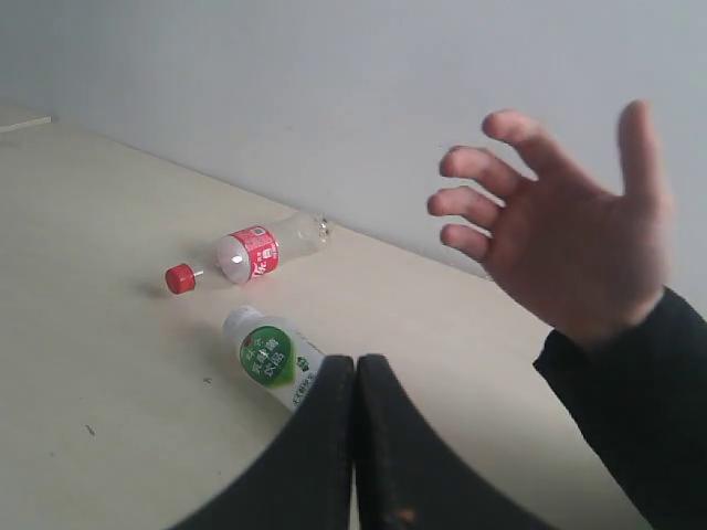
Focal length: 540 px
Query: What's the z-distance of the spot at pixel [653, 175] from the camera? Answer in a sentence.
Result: The spot at pixel [653, 175] sits 26.1 centimeters from the camera.
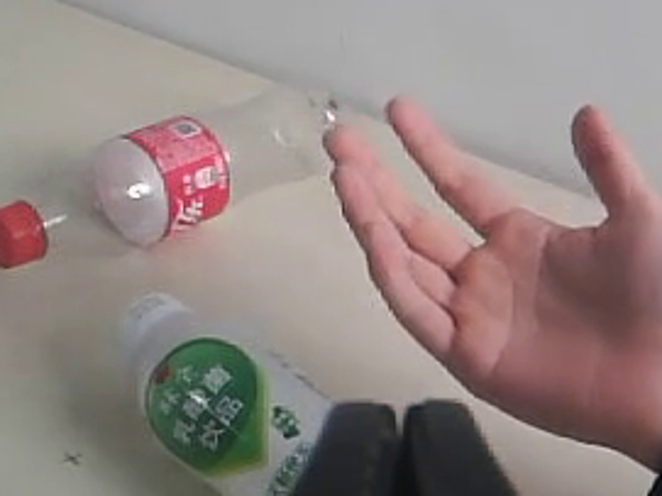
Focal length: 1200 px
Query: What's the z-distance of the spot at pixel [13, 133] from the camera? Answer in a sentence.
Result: The spot at pixel [13, 133] sits 74.8 centimeters from the camera.
